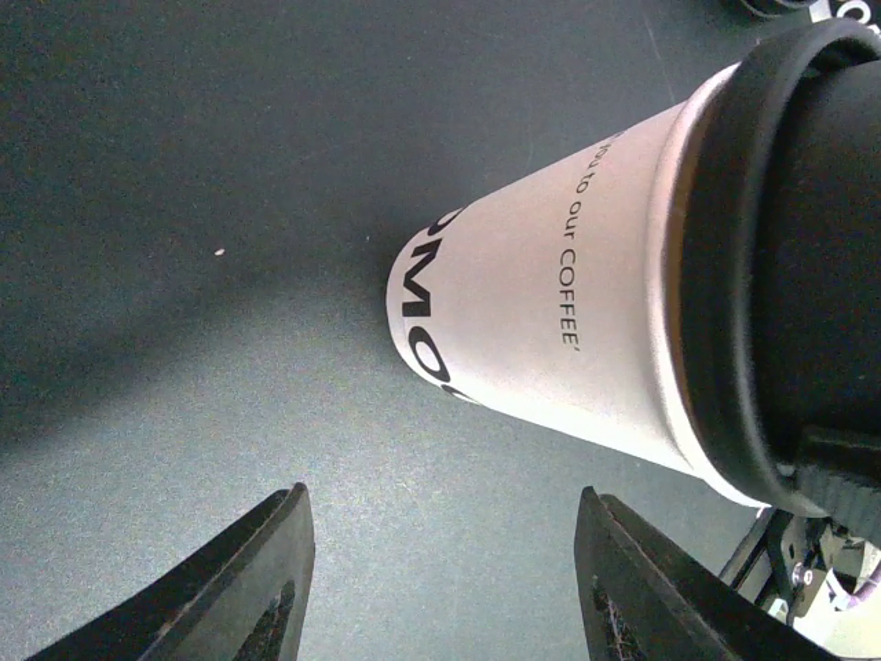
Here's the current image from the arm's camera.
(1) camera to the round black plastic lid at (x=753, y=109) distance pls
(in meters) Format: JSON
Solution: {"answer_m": 0.080}
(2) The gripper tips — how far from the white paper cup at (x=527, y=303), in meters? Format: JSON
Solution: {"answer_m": 0.046}
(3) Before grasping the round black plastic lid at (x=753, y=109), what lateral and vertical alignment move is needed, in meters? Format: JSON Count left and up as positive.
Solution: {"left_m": -0.046, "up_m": 0.067}
